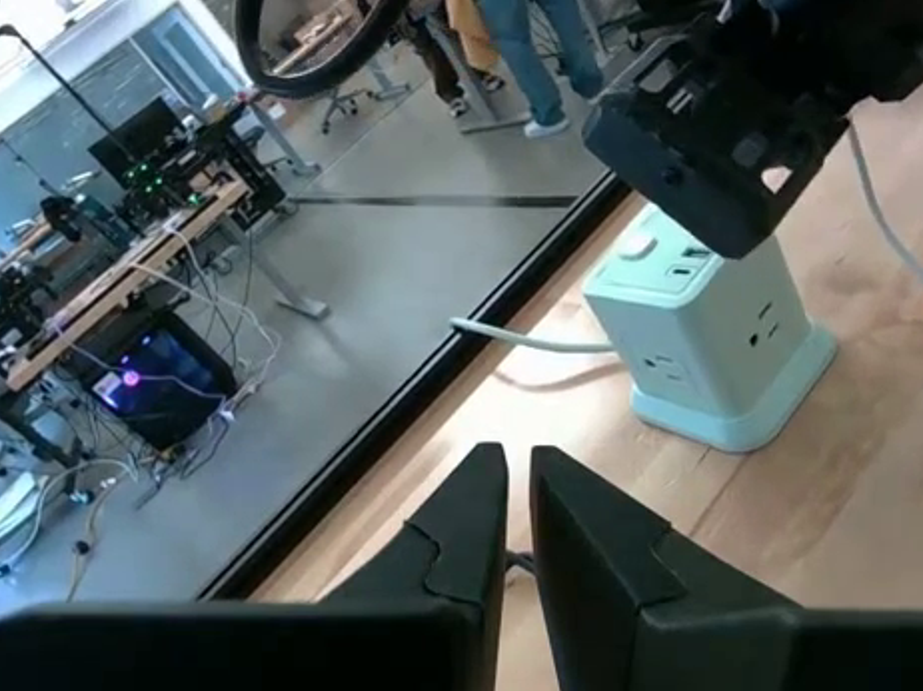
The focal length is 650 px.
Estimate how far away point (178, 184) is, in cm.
317.8
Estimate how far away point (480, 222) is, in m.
2.987
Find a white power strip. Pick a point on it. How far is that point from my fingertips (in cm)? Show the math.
Where the fingertips would meet: pixel (517, 473), depth ≈ 11.0 cm
White power strip: pixel (722, 346), depth ≈ 27.0 cm
Ahead = object depth - fingertip depth = 27.0 - 11.0 = 16.0 cm
Right of the fingertips ≈ 10.0 cm
Down from the fingertips ≈ -2.5 cm
Total distance = √(ahead² + right² + down²) = √(16.0² + 10.0² + (-2.5)²) = 19.0 cm
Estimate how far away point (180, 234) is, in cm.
274.8
